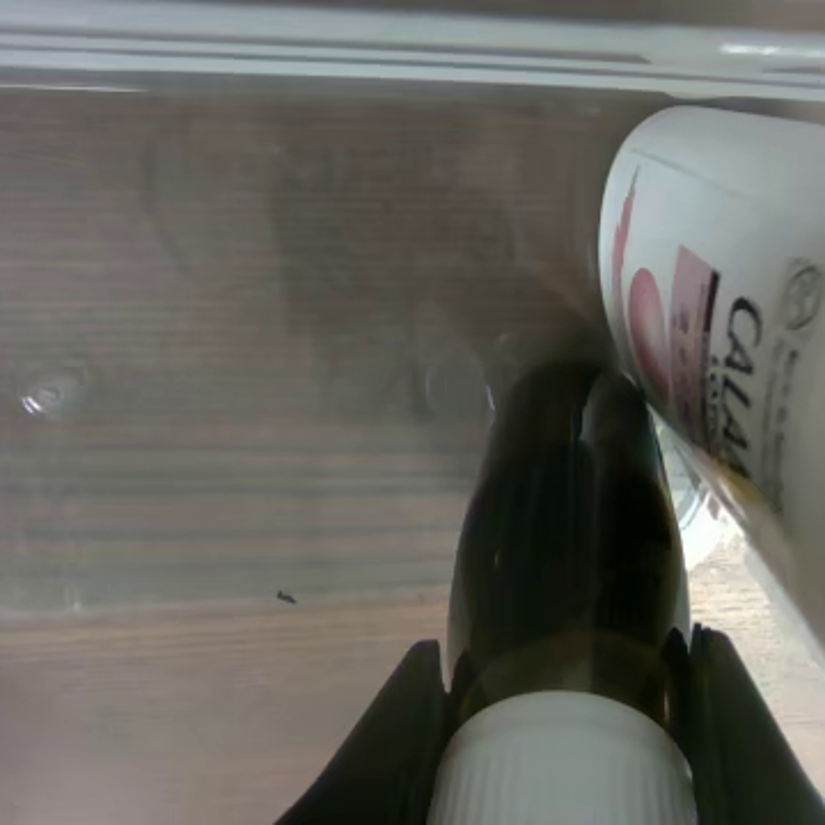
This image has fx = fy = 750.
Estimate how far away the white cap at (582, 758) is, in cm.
6.6
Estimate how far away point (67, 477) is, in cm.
16.0
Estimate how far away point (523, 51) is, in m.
0.14
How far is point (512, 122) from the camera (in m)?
0.14
